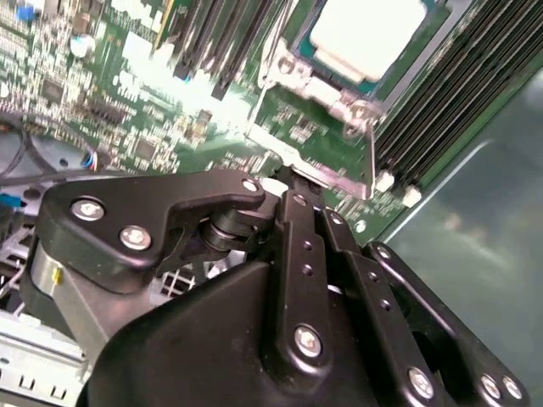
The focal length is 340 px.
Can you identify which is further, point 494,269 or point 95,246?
point 494,269

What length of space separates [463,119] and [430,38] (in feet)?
0.16

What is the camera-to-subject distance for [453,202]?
0.19 metres

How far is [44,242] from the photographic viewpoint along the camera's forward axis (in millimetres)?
68

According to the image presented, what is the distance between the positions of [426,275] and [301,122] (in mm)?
109

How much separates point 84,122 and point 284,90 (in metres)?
0.12

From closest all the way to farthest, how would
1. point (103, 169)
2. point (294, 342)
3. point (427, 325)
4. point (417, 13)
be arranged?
1. point (294, 342)
2. point (427, 325)
3. point (417, 13)
4. point (103, 169)

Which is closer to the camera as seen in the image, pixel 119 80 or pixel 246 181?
pixel 246 181

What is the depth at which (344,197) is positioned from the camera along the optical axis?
0.717 ft

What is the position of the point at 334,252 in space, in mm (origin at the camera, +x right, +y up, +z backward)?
(20, -16, -106)

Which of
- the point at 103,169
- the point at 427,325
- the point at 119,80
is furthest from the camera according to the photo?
the point at 103,169

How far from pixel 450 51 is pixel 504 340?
0.20m

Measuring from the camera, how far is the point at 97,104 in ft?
0.63

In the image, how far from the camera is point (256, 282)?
8.1 centimetres

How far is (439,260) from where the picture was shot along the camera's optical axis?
17.8 cm

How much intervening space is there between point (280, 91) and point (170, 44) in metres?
0.06

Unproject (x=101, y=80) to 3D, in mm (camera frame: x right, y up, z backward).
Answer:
(-93, 67, -184)

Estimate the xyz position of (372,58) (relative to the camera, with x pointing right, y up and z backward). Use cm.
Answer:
(5.1, 7.1, -16.6)

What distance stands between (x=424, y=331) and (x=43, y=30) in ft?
0.72

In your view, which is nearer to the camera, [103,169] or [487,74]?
[487,74]

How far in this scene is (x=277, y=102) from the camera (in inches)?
7.36

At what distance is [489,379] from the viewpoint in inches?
3.20

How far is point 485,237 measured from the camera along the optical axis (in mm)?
160
